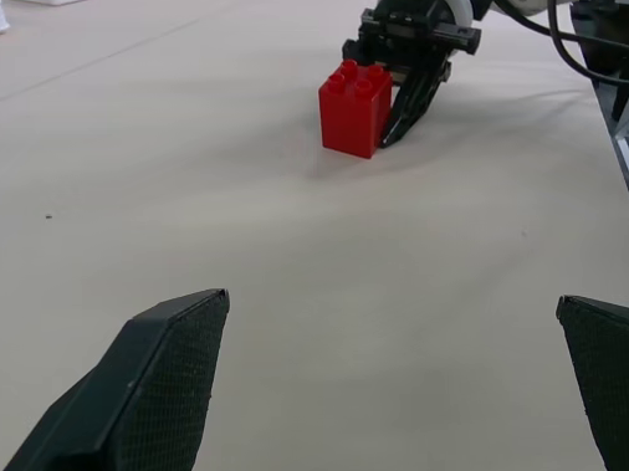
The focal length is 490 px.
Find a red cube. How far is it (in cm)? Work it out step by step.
Position in the image: (356, 96)
Endpoints: (344, 152), (361, 67)
Apparent span = sqrt((361 - 344)^2 + (152 - 67)^2) = 87 px
Real span: about 5.1 cm
Depth = focal length * real span / apparent span = 490 * 5.1 / 87 = 28.7 cm
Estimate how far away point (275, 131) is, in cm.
31.5
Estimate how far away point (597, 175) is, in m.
0.294
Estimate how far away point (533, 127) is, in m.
0.342
